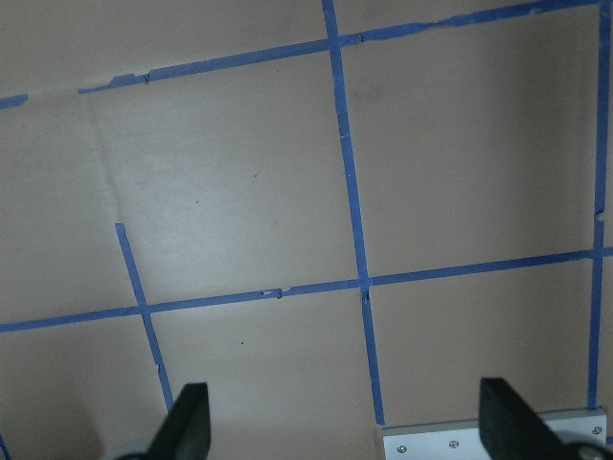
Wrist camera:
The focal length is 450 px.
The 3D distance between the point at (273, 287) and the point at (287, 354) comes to 8.5 centimeters.
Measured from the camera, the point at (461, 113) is 41.8 centimeters away.
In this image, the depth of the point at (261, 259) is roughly 47.3 centimeters.
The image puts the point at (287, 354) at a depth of 50.7 centimeters.
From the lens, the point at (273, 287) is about 48.2 centimeters away.
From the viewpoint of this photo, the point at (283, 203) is 45.4 centimeters away.
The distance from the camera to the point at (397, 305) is 48.1 centimeters.
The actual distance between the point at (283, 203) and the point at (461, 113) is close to 19.1 centimeters.
